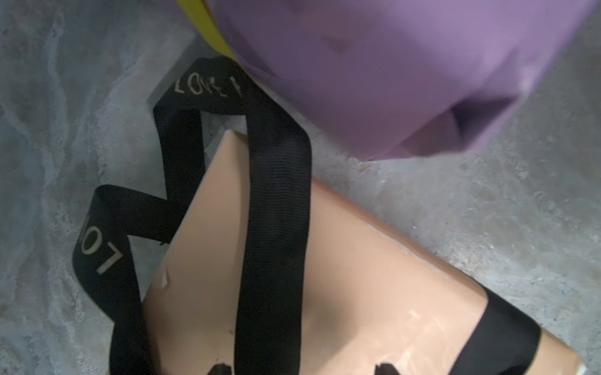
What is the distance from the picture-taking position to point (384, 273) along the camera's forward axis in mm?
110

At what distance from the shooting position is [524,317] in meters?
0.109

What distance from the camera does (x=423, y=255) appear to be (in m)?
0.110

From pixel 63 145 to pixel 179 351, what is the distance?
138 mm

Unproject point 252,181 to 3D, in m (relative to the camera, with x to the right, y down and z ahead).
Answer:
(-0.018, -0.002, 0.107)

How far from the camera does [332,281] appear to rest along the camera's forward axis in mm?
111

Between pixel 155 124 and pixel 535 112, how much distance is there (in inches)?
8.52

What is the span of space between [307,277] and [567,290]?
0.173m

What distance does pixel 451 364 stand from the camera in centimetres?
10.7

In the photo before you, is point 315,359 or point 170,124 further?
point 170,124

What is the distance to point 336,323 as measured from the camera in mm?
112

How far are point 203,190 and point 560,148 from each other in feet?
0.643

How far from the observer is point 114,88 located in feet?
0.550

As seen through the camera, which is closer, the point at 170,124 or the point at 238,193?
the point at 238,193

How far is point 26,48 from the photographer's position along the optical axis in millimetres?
168

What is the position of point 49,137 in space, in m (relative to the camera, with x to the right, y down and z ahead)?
(-0.149, -0.027, 0.170)

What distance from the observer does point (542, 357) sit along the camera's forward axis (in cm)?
10.4

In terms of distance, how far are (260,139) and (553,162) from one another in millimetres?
171

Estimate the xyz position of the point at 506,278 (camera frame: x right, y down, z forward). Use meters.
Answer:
(0.127, 0.053, 0.169)

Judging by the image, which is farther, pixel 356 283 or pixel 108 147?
pixel 108 147

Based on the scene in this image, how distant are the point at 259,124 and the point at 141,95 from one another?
0.327ft
